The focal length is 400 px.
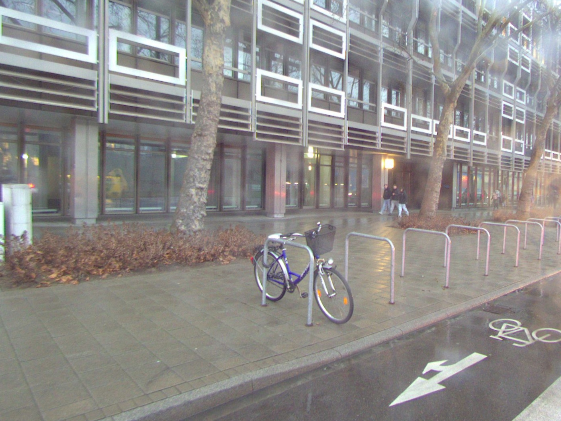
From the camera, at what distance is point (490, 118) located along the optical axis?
29728 millimetres

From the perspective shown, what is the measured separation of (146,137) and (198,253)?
9.91 metres

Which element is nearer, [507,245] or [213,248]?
[213,248]

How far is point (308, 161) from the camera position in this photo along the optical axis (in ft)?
80.8

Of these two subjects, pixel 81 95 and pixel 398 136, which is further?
pixel 398 136

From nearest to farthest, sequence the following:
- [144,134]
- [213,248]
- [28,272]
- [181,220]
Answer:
1. [28,272]
2. [213,248]
3. [181,220]
4. [144,134]

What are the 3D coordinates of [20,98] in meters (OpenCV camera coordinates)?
(-6.19, -2.58, 9.86)

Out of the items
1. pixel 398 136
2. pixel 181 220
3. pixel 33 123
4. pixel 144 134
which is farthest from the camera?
pixel 398 136

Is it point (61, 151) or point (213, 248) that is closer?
point (213, 248)

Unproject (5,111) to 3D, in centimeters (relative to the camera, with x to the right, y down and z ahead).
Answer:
(-769, -269, 1162)

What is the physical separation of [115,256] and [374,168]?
17.5 meters

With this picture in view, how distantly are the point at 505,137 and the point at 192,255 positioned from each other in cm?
2883

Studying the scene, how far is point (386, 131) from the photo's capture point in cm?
1925

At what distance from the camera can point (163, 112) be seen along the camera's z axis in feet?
43.4

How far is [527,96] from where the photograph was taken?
31160 mm

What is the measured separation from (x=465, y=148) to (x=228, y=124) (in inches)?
770

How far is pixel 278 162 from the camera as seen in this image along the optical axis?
16.9 m

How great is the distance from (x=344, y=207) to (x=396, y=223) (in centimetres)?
795

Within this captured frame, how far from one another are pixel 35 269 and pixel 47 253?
109 cm

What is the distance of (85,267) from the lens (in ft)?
20.7

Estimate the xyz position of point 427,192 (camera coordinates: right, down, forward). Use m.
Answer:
(5.68, -0.67, 15.06)

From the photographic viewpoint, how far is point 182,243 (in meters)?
7.80

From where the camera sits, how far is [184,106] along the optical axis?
12569 mm
